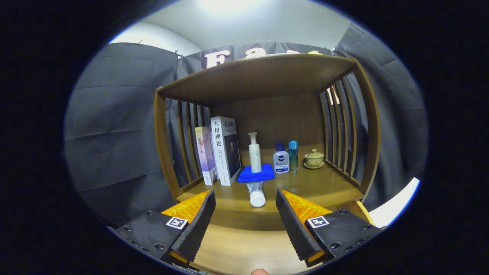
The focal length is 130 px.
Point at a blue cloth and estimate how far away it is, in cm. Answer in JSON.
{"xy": [248, 177], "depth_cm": 43.0}
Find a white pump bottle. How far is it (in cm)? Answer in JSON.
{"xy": [255, 157], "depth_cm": 47.8}
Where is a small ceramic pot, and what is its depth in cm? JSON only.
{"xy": [314, 157], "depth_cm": 43.8}
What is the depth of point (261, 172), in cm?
45.9
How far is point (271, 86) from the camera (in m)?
0.40
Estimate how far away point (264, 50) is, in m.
0.96
